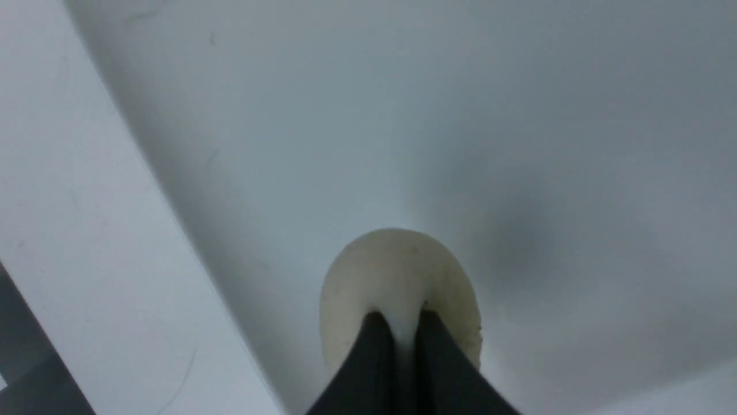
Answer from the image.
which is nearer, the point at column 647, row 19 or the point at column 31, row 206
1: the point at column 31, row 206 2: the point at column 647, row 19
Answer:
2
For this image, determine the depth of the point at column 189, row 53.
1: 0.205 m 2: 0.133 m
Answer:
1
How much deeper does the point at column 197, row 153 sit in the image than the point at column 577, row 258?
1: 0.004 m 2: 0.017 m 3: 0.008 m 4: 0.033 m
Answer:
4
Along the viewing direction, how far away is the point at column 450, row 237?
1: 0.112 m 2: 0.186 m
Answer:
2
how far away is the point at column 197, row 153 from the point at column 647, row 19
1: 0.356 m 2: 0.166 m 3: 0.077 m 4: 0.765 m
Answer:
2
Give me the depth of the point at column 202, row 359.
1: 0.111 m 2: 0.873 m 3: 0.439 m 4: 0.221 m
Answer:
4
